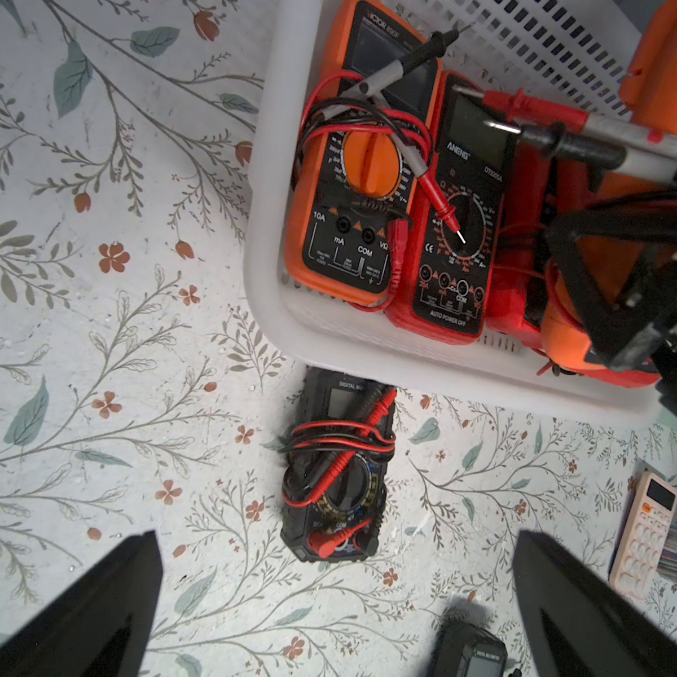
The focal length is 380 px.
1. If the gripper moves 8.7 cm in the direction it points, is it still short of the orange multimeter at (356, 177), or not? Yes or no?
yes
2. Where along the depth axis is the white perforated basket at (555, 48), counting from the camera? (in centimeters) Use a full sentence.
The white perforated basket at (555, 48) appears at a camera distance of 28.0 cm.
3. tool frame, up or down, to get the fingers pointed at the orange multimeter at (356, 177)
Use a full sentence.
In the tool frame, the vertical direction toward the orange multimeter at (356, 177) is up.
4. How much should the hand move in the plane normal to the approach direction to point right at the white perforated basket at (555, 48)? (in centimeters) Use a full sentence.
Aligning the claw with the white perforated basket at (555, 48) in gripper coordinates takes 16.6 cm to the right and 14.1 cm up.
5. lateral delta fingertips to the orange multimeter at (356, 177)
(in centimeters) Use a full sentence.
The horizontal offset in the image from the tool tip to the orange multimeter at (356, 177) is 1.6 cm to the right.
